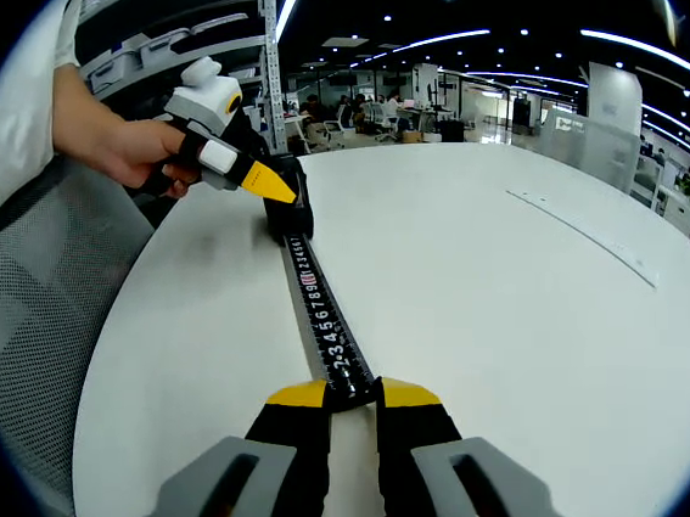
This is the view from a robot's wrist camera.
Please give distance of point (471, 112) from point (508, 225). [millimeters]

Around 6023 millimeters

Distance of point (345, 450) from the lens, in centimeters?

Around 10.0 centimeters

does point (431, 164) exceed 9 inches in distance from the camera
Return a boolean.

True

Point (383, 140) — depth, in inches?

Around 175.9 inches

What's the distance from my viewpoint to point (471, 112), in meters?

Around 4.614 meters

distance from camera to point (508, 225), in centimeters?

Around 26.8 centimeters

